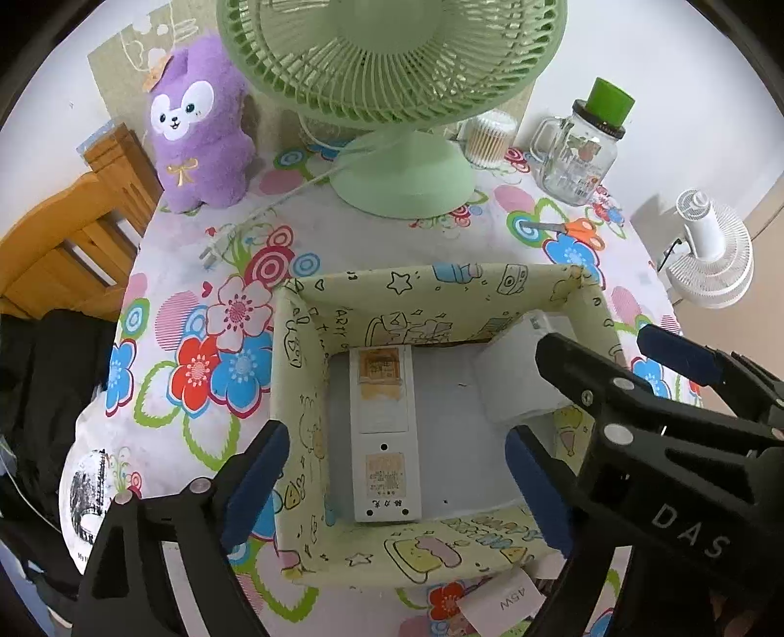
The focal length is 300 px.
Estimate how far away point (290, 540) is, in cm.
10.5
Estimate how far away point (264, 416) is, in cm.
21.6
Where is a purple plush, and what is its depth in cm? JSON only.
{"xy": [201, 128], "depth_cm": 20.4}
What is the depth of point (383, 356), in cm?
20.7
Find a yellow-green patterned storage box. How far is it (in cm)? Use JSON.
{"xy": [520, 280], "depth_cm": 16.2}
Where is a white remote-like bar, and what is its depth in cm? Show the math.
Pixel: (386, 431)
Edge pixels: (350, 435), (416, 432)
Size in the image = √((416 − 350)² + (435 − 432)²) = 66 px
Physical size ≈ 4.3 cm
Distance = focal length × physical size / size in the image = 300 × 4.3 / 66 = 19.5 cm
